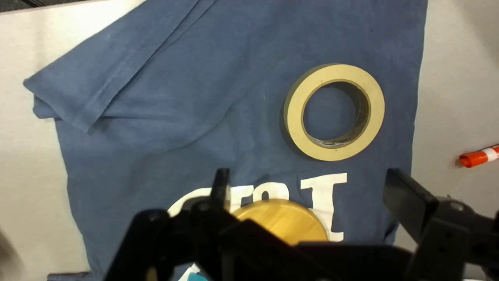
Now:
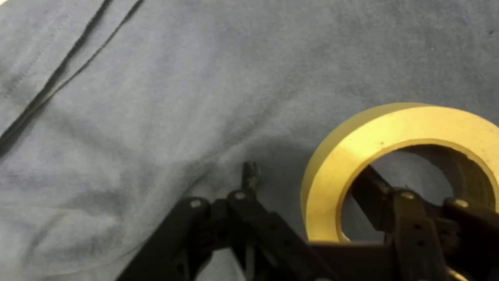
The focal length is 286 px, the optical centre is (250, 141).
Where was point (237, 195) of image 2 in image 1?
on the gripper
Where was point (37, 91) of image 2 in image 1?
[150, 53]
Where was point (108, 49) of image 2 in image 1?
[188, 31]
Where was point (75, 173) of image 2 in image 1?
[165, 99]
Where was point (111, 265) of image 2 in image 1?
[180, 151]
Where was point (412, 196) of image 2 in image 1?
on the gripper
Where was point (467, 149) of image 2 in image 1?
[357, 84]
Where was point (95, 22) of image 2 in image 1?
[183, 17]
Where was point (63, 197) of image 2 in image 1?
[157, 112]
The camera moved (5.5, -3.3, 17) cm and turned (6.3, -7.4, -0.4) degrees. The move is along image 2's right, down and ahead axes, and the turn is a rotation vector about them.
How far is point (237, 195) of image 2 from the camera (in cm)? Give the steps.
Same point in image 1: it moves with the camera, so can't triangulate
Estimated depth ≈ 12.3 cm
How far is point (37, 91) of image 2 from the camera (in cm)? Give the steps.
Same point in image 1: (150, 53)
Lens distortion: small
With the camera's turn undone = (150, 53) rotated by (-6.3, 7.4, 0.4) degrees = (192, 88)
Parallax in x = 192 - 37 = 155 px
Pixels from centre = 192 - 250 = -58 px
Depth = (focal length * move right - pixels from centre * move ahead) / parallax = (286 * 5.5 - (-58) * 17) / 155 = (1573 - (-986)) / 155 = 2559 / 155 = 16.5 cm
